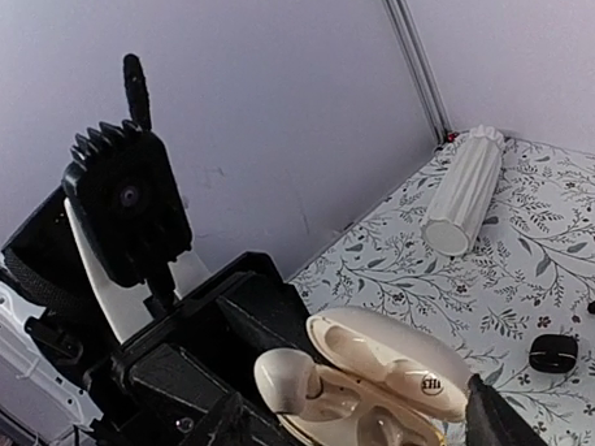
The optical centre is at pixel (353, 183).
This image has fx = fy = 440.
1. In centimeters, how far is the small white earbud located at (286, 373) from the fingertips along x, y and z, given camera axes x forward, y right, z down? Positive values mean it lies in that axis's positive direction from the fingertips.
0.8, -1.7, -0.6
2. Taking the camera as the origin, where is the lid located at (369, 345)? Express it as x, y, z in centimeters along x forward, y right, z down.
11.1, 0.5, 4.2
